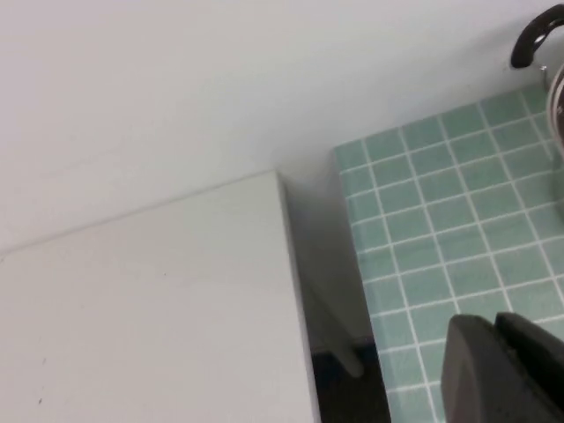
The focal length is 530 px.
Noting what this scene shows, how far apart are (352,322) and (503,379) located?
1152 mm

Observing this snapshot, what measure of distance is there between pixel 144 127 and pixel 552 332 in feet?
1.614

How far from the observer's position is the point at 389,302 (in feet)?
1.911

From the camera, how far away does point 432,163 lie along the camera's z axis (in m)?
0.656

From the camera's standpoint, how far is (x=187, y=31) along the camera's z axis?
21.21 inches

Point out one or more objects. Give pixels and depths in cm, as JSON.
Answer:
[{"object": "white cabinet", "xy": [150, 307], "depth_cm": 69.9}]

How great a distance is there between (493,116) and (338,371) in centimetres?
87.7

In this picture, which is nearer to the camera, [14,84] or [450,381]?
[450,381]

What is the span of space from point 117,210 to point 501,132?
52.5 cm

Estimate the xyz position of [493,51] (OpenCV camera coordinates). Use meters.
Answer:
(0.243, -0.190, 0.609)

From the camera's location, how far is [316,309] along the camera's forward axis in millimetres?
1006

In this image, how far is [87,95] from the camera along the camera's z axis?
59.2 centimetres

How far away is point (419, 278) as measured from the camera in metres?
0.584

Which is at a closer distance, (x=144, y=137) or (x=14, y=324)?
(x=144, y=137)

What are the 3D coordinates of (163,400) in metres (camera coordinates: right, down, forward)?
(-0.134, 0.212, 0.623)

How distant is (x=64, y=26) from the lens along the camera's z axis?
1.698 ft

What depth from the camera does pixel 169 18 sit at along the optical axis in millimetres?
525

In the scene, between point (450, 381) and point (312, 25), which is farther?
point (312, 25)
